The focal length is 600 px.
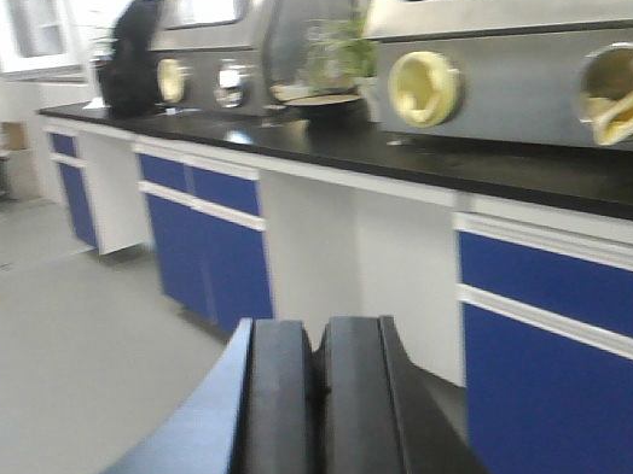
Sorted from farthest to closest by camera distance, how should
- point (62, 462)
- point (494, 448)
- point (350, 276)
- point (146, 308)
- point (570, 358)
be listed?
point (146, 308), point (350, 276), point (62, 462), point (494, 448), point (570, 358)

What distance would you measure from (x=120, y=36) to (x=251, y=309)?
44.53 inches

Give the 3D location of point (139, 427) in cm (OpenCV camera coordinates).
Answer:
(-49.4, 53.2, 170.3)

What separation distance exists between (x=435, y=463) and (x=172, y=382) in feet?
6.324

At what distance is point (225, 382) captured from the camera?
10.1 cm

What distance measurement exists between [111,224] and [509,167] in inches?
86.81

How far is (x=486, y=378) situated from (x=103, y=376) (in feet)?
4.301

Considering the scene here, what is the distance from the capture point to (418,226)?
169.8cm

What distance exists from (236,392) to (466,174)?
100.4 cm

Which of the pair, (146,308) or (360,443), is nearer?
(360,443)

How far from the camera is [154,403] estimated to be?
180.2 centimetres

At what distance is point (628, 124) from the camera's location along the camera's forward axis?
0.897m

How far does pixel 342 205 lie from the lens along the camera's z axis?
5.965 feet

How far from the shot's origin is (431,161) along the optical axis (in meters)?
1.162

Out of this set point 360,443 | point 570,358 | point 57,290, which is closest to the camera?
point 360,443

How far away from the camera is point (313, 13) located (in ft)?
6.021

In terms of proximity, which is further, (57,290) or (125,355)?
(57,290)

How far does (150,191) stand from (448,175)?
1.390m

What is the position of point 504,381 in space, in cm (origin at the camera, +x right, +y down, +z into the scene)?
(34.7, 26.7, 112.2)

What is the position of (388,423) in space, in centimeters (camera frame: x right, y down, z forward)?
(1.1, 2.8, 9.2)

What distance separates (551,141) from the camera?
3.445 feet

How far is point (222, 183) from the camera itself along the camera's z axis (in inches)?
68.57

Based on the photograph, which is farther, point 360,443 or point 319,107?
point 319,107
